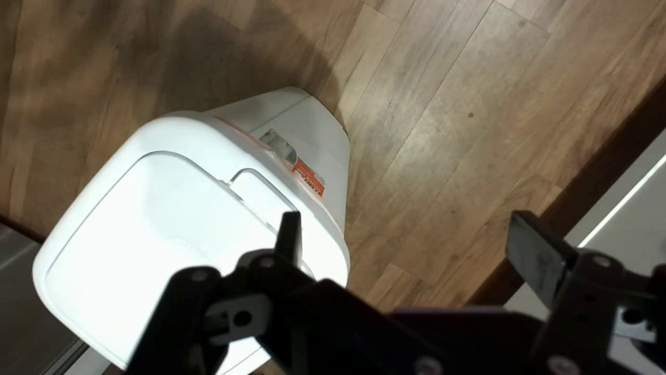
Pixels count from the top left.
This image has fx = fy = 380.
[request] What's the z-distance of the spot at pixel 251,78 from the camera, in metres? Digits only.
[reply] 0.953
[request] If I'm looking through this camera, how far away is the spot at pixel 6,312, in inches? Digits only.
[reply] 42.5
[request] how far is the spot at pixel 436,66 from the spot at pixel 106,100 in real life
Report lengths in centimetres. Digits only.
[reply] 85.5
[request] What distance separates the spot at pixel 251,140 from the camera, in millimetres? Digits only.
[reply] 447
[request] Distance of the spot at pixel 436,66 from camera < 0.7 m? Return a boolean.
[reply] false
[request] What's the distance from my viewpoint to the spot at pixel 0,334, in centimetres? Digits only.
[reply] 103.8
